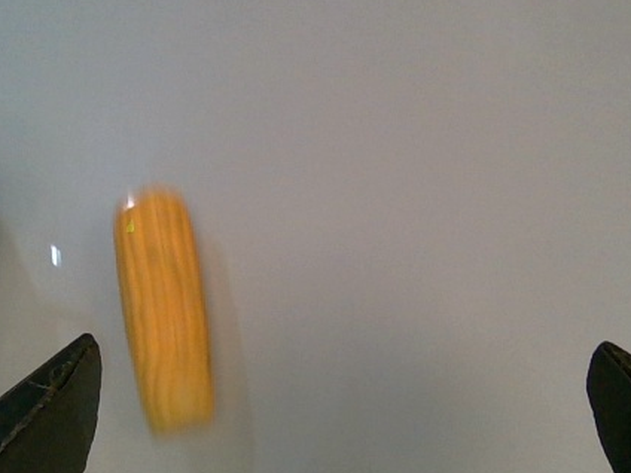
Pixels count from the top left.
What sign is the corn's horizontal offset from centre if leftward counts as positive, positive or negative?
Positive
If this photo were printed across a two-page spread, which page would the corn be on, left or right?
Left
